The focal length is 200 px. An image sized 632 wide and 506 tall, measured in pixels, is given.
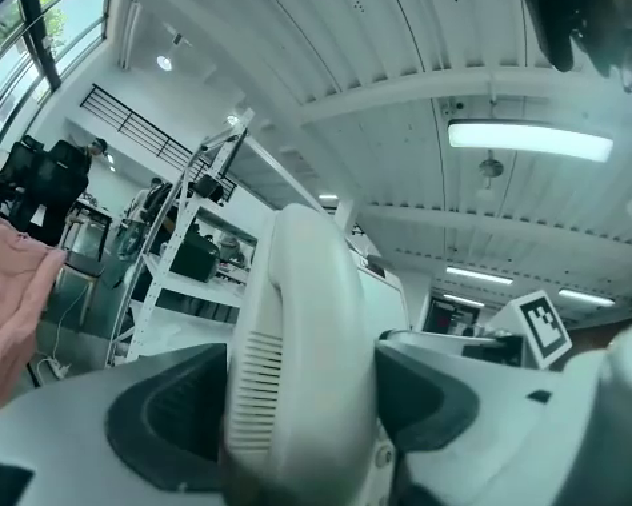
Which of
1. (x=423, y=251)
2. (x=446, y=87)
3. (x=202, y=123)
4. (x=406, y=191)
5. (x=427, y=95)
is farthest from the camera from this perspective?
(x=202, y=123)

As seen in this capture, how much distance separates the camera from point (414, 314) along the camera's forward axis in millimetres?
5085

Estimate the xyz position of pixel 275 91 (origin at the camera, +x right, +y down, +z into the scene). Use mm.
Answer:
(-346, -1485, 1493)

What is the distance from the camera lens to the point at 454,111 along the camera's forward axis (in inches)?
48.84

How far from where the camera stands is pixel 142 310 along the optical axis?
701 mm

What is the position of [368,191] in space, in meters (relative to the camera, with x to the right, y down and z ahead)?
(0.807, -0.920, 2.925)

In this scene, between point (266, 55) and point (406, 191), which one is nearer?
point (266, 55)

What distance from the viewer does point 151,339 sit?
0.796m

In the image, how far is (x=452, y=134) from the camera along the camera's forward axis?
3.700ft

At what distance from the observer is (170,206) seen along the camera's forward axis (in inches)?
45.37

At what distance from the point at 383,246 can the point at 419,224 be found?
1.291m

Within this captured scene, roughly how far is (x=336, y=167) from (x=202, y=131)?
5899 mm

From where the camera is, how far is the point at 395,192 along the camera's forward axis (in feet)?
8.844

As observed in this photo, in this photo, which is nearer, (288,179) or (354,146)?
(288,179)

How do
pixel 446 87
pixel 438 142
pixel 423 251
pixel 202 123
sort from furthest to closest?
pixel 202 123 → pixel 423 251 → pixel 438 142 → pixel 446 87

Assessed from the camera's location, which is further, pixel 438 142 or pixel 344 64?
pixel 438 142

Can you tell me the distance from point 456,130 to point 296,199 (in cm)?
127.4

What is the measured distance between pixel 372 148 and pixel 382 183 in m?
0.645

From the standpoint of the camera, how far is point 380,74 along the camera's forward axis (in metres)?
1.199

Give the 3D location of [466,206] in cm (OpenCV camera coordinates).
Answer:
(196.1, -57.6, 227.7)

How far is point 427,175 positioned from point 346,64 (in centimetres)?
150.2

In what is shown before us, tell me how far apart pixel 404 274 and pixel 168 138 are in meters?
8.386

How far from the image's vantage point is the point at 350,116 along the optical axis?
1.745m
